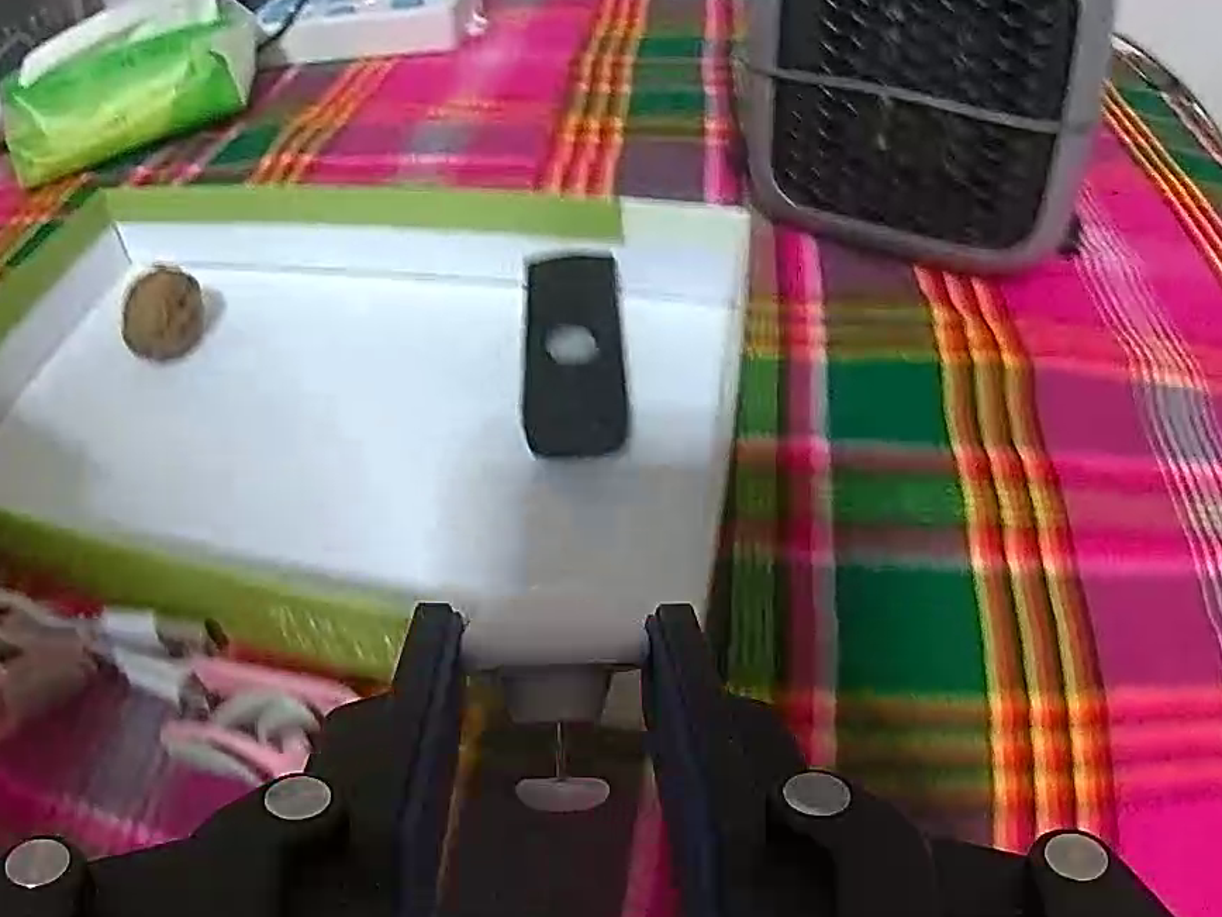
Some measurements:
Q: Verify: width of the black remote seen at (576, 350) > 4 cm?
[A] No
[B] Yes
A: [A]
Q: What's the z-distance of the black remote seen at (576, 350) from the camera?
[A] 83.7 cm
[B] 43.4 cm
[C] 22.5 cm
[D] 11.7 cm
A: [C]
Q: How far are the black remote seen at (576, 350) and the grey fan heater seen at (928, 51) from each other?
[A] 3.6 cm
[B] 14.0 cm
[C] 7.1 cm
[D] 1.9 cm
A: [B]
